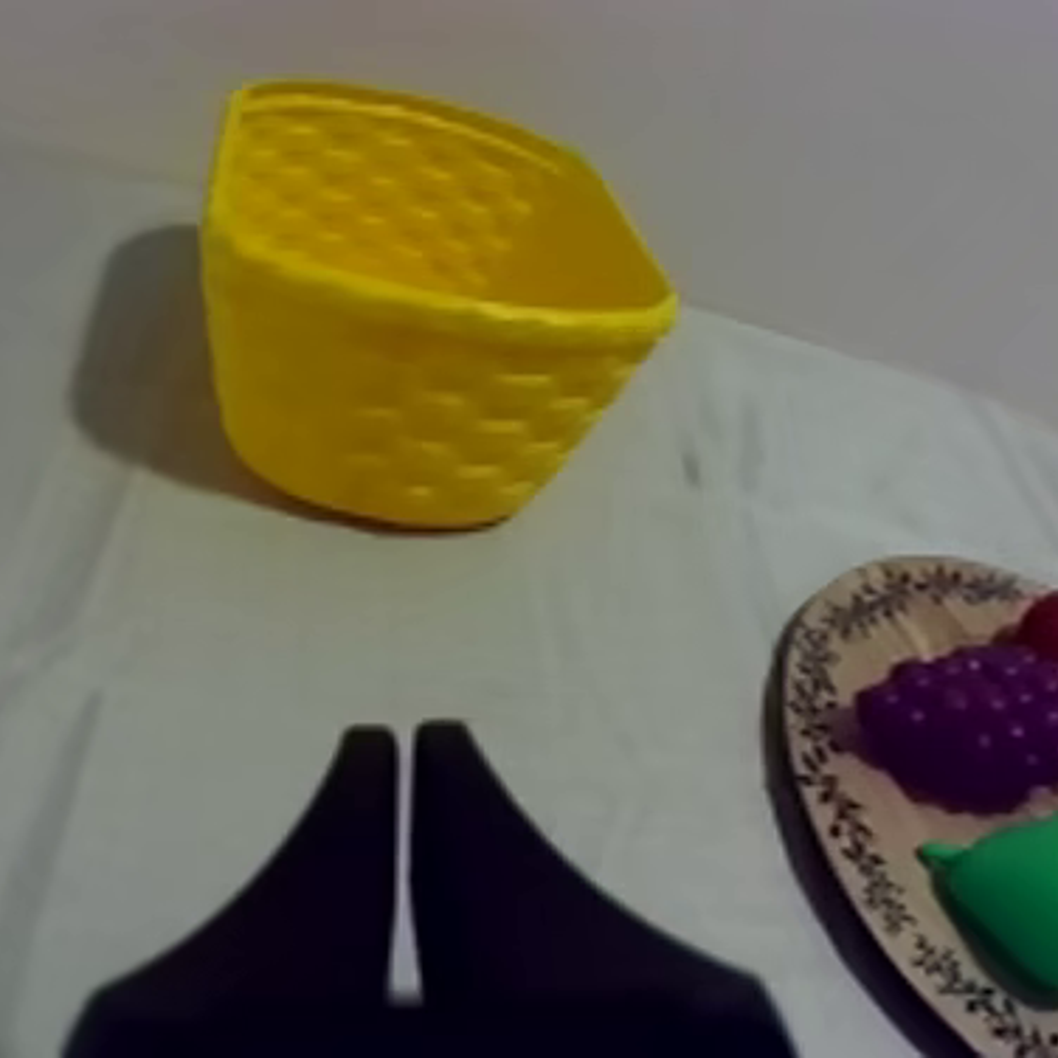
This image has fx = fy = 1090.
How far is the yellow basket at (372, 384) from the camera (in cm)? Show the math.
True size ~ 16.7 cm
Edges: (203, 264), (633, 363)
Size in the image = sqrt((633 - 203)**2 + (363 - 264)**2) = 441 px
Distance from the camera = focal length * true size / size in the image = 1090 * 16.7 / 441 = 41.3 cm
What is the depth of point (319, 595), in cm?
41.3
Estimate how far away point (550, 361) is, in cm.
39.4
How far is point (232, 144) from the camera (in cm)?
46.2
